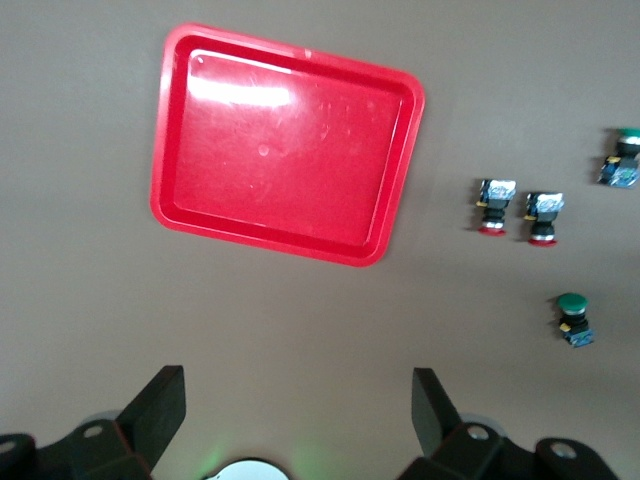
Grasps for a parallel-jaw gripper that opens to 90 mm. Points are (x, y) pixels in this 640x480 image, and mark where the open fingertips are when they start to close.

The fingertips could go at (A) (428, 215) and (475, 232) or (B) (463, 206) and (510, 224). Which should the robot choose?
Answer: B

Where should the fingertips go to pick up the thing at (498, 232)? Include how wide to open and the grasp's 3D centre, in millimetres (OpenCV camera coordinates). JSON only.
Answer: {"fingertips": [[482, 235], [506, 176]], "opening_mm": 90, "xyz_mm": [246, -54, 555]}

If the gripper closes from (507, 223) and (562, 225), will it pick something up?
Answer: Yes

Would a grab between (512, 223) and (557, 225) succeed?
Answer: Yes

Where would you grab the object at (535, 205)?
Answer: [[526, 245], [553, 188]]

